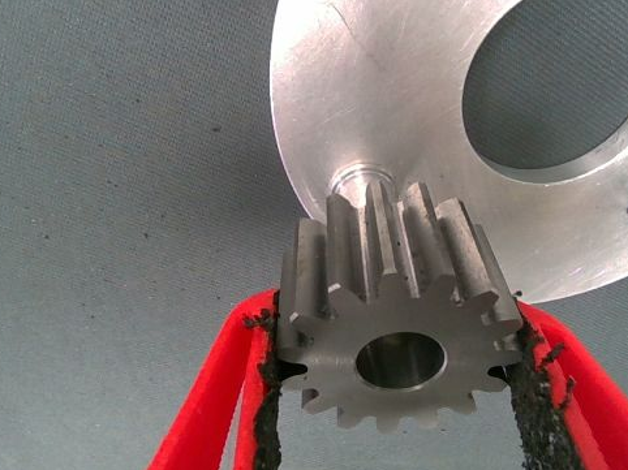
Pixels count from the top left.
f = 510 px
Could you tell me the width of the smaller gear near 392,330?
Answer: 3.9 cm.
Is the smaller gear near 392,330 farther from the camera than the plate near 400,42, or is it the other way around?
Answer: The plate.
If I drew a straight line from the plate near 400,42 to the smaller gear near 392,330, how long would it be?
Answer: 6.3 cm.
